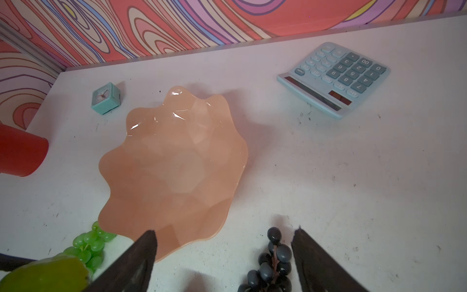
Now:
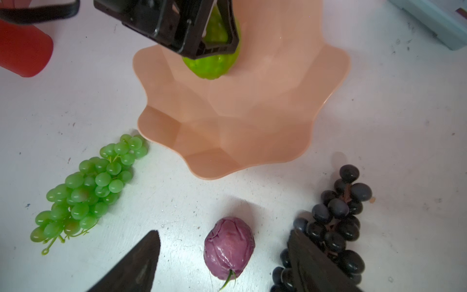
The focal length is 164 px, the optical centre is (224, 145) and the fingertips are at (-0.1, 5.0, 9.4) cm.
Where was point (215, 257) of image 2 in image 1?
out of view
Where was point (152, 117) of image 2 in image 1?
[113, 208]
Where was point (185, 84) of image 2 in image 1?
[145, 169]
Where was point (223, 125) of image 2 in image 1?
[176, 202]
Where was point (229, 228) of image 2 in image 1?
out of view
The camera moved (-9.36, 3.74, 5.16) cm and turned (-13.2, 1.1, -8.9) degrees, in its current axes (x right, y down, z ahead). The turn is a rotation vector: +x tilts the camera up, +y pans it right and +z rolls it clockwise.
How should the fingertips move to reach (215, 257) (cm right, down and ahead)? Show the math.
In image 1: out of view, so can't triangulate
Depth: about 16.9 cm
Right of the camera: about -0.9 cm
Down from the camera: about 10.9 cm
From the fingertips = (right, down, depth) - fingertips = (-0.9, 10.9, 16.9) - (-0.1, 5.0, 9.4) = (-0.8, 5.9, 7.5) cm
Is that point where the fingertips would close? no
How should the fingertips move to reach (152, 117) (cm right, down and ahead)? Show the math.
In image 1: (113, 208)
Lens distortion: small
Corrected for the turn = (113, 208) rotated by (13.2, -1.1, 8.9) degrees = (108, 151)
Disparity in x = 108 - 152 = -44 px
Pixels from centre = 108 - 224 = -116 px
Depth = (focal length * move right - pixels from centre * move ahead) / disparity = (164 * (-9.36) - (-116) * 5.16) / (-44) = (-1535.04 - (-598.56)) / (-44) = -936.48 / (-44) = 21.3 cm
Right of the camera: about -9.4 cm
Down from the camera: about -3.4 cm
From the fingertips = (right, down, depth) - fingertips = (-9.4, -3.4, 21.3) - (-0.1, 5.0, 9.4) = (-9.3, -8.4, 11.9) cm
Is that point where the fingertips would close? no
